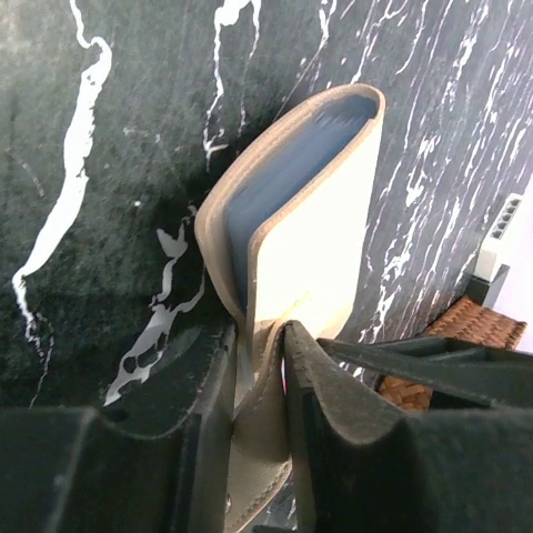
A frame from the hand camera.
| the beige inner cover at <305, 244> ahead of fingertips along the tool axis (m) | 0.008 |
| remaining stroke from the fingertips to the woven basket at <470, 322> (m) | 0.206 |
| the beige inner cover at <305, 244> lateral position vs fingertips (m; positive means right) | 0.013 |
